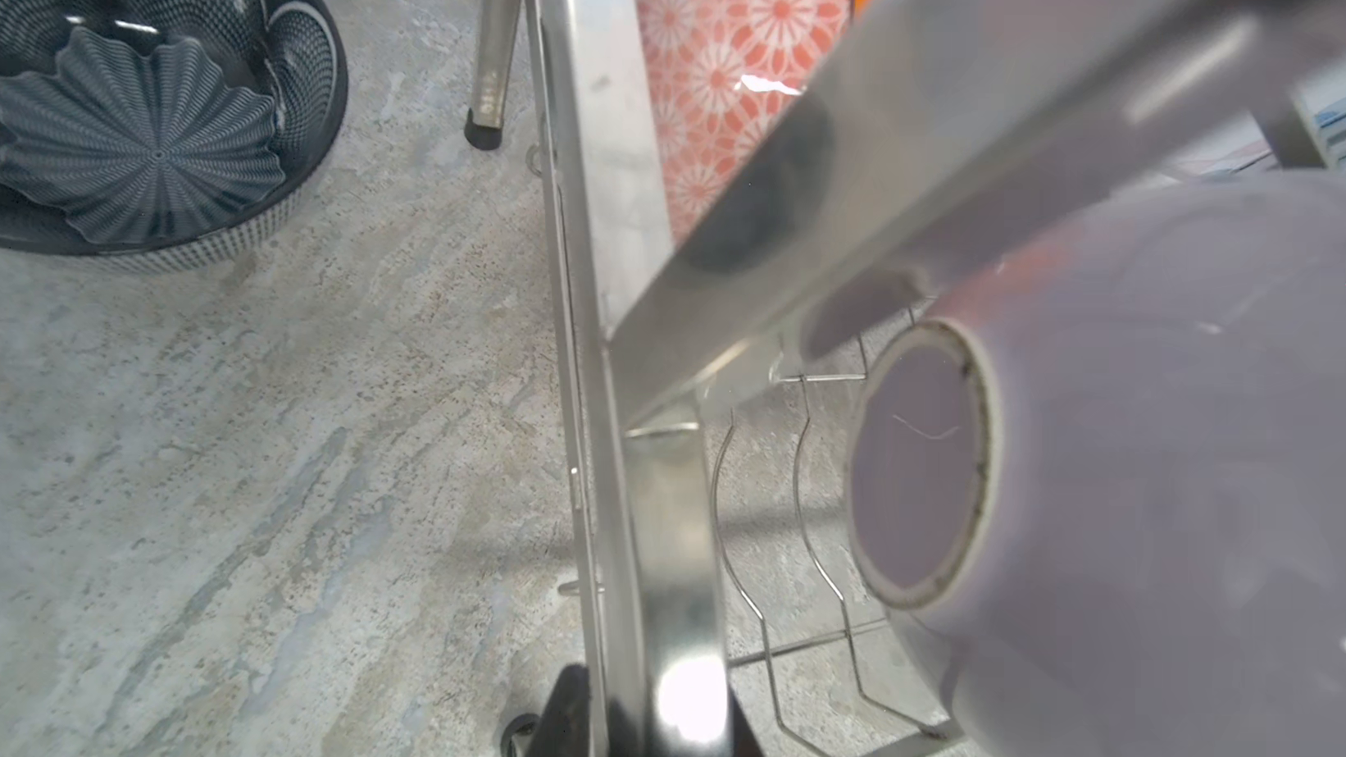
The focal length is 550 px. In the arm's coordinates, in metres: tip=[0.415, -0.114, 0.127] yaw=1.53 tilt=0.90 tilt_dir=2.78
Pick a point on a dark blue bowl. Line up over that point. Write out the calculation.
Dark blue bowl: at (91, 69)
Going straight down, the gripper lands at: (522, 653)
Error right in the picture ≈ -0.154 m
Error up in the picture ≈ 0.164 m
Picture right, in the arm's axes = (cos(yaw), sin(yaw)) = (cos(1.53), sin(1.53)) = (0.041, 0.999)
Picture up, in the arm's axes = (-sin(yaw), cos(yaw)) = (-0.999, 0.041)
Move = error right × picture right + error up × picture up = -0.154 × (0.041, 0.999) + 0.164 × (-0.999, 0.041) = (-0.170, -0.147) m
Target = tip + move = (0.415, -0.114) + (-0.170, -0.147) = (0.245, -0.261) m
Distance to move = √((-0.170)² + (-0.147)²) = 0.225 m
Lined up before the move (within 0.02 m)? 0.225 ≥ 0.02, so no
